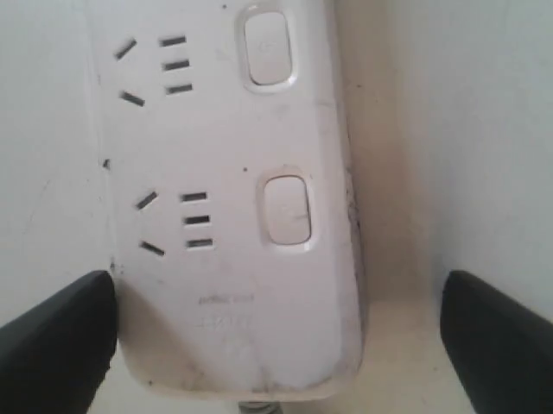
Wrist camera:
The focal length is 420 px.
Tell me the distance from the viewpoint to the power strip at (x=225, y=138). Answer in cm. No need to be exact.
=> 11 centimeters.
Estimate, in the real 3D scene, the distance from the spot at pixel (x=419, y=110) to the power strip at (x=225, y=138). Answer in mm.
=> 64 millimeters.
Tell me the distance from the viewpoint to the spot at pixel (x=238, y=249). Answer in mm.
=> 107 millimeters.
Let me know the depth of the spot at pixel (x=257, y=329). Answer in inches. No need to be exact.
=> 4 inches.
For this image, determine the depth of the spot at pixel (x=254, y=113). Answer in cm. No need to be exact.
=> 11 centimeters.
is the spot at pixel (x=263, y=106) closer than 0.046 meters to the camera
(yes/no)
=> No.
